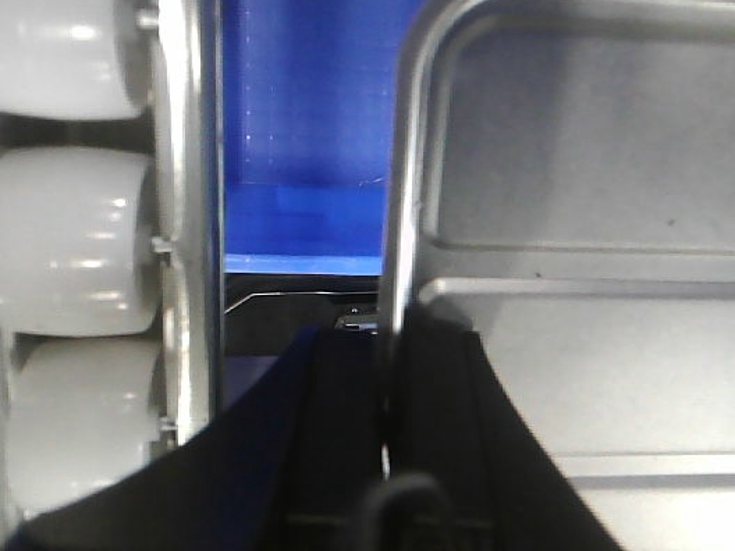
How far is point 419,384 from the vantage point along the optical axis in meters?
0.096

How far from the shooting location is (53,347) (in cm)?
12.5

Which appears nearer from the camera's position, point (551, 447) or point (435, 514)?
point (435, 514)

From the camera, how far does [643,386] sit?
0.135 metres

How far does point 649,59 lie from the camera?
0.108 meters

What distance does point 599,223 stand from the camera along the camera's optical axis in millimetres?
119

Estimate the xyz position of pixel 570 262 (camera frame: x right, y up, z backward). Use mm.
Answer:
(36, 2, -121)

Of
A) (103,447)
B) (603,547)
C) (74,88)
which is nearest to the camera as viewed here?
(603,547)

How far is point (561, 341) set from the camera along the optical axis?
5.04 inches

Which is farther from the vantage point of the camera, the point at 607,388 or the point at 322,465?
the point at 607,388

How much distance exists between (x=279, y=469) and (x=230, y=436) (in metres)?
0.011

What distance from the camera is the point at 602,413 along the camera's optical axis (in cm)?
13.7

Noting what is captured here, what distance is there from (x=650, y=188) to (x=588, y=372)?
37 millimetres

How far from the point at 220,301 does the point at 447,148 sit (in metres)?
0.060

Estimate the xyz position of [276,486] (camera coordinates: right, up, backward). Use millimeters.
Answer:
(-9, -21, -69)

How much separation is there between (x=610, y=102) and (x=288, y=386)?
6.8 centimetres

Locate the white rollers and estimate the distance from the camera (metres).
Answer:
(63,241), 0.106 metres

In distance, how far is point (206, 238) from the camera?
0.119 m
